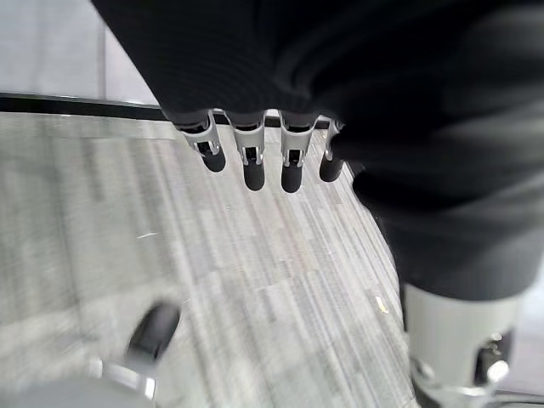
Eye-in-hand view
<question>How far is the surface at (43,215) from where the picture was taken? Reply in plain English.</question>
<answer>It's 53.3 centimetres away.</answer>
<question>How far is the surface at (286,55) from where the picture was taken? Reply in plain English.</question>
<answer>It's 6.0 centimetres away.</answer>
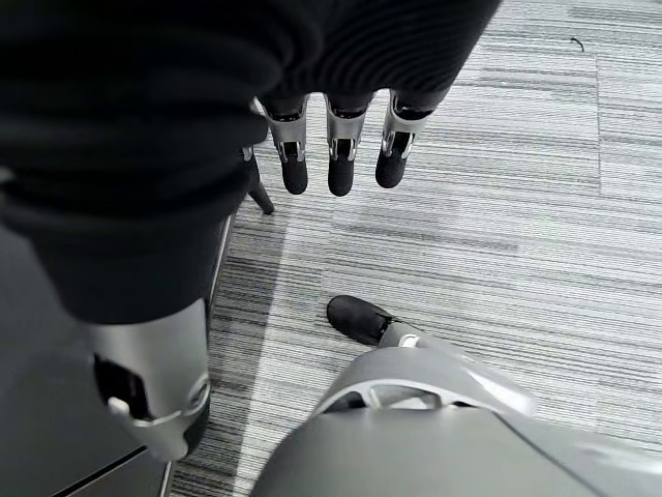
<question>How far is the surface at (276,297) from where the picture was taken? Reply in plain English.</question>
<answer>It's 58.6 centimetres away.</answer>
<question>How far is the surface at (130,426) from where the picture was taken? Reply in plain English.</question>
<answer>It's 8.1 centimetres away.</answer>
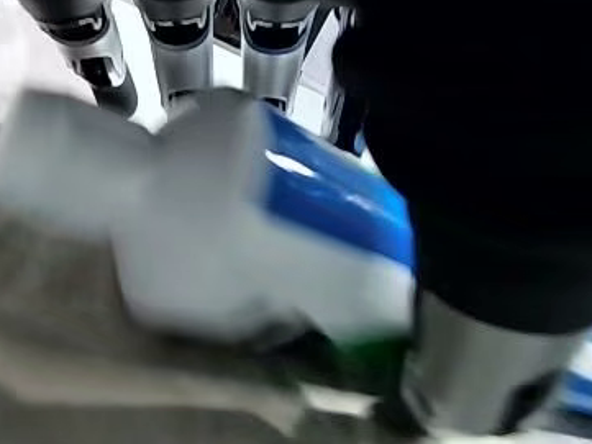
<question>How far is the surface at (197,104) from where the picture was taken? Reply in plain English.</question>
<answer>It's 13.6 centimetres away.</answer>
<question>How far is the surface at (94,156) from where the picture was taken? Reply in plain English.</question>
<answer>It's 12.3 centimetres away.</answer>
